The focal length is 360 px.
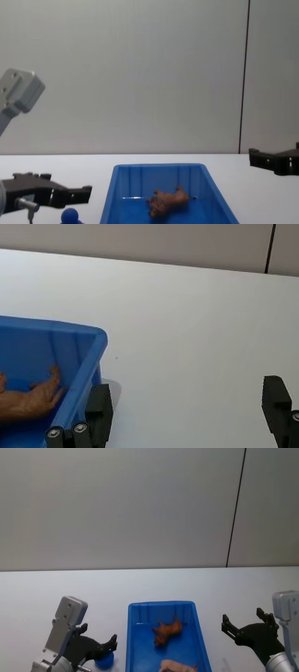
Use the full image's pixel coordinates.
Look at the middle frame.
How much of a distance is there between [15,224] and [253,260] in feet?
1.21

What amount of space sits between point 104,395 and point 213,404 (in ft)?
0.65

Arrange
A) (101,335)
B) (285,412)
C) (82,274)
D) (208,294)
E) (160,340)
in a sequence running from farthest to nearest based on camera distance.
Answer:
(82,274)
(208,294)
(160,340)
(101,335)
(285,412)

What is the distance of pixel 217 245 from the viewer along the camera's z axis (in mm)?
523

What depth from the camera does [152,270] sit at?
0.53 metres

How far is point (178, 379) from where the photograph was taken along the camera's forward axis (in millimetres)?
375

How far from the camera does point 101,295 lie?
0.48 m

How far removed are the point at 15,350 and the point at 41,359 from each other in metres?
0.02

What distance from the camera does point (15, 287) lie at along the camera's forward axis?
0.50m

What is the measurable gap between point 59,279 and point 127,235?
0.12 meters

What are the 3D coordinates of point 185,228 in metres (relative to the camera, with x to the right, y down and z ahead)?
(0.052, -0.158, 0.516)

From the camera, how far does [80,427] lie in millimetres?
157

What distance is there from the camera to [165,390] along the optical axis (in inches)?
14.31

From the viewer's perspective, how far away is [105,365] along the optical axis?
39.1cm

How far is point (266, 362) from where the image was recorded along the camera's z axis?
1.272ft

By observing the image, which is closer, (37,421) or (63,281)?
(37,421)

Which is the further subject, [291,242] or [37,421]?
[291,242]

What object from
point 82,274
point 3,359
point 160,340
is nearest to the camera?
point 3,359

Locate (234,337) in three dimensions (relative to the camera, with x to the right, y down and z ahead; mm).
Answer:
(99, 2, 417)

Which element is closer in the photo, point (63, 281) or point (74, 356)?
point (74, 356)

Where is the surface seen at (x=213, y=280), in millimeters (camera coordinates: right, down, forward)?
(91, -79, 505)

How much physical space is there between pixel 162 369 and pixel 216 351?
0.07 m

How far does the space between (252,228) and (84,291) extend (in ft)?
0.82
